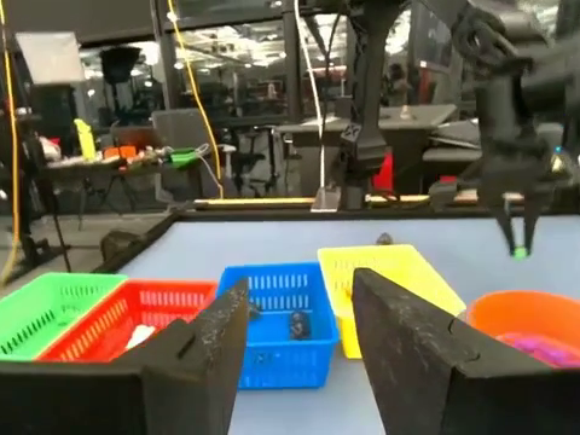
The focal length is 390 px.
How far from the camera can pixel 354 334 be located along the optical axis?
35.6cm

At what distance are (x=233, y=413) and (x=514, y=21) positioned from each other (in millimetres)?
515

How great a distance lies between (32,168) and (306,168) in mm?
1633

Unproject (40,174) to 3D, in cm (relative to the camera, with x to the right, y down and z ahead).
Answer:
(-134.7, -23.2, 202.3)

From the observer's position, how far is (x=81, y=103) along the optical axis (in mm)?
3296

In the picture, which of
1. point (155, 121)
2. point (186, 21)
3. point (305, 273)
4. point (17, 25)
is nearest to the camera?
point (305, 273)

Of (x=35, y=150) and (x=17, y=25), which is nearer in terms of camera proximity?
(x=35, y=150)

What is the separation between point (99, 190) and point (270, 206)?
10.322 ft

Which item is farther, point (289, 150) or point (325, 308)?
point (289, 150)

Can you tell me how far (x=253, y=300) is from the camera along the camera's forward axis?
0.083 metres

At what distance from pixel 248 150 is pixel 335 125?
8.198 feet

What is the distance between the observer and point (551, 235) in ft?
2.068

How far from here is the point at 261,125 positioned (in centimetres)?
349.1

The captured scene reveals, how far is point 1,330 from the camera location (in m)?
0.383

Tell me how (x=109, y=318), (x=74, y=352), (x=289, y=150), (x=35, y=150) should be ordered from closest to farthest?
1. (x=74, y=352)
2. (x=109, y=318)
3. (x=289, y=150)
4. (x=35, y=150)

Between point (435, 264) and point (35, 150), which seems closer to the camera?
point (435, 264)

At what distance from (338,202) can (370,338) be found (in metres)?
0.694

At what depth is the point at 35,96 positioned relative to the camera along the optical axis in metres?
2.878

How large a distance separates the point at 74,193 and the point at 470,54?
3.714 meters

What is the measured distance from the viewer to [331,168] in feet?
2.531

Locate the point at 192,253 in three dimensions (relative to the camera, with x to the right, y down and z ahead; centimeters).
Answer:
(-16.1, 5.9, 63.7)

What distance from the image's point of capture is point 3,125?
186.1 cm

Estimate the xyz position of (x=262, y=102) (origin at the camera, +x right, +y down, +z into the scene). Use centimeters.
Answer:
(-24.9, -103.5, 351.2)
